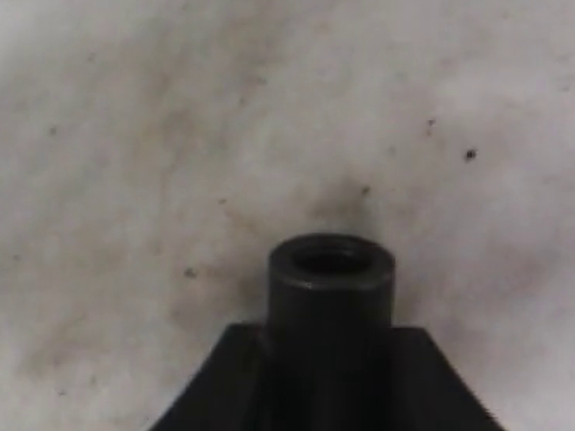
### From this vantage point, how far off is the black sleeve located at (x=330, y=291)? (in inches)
I'd estimate 3.9 in.

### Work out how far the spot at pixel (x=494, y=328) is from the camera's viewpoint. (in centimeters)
It's about 13.2 cm away.

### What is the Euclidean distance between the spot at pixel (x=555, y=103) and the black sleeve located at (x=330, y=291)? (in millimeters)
My estimate is 51 mm.

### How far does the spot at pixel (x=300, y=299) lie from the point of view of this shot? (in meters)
Roughly 0.101 m from the viewpoint.

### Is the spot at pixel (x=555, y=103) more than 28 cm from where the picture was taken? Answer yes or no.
no

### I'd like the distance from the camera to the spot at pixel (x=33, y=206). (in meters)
Depth: 0.113 m.

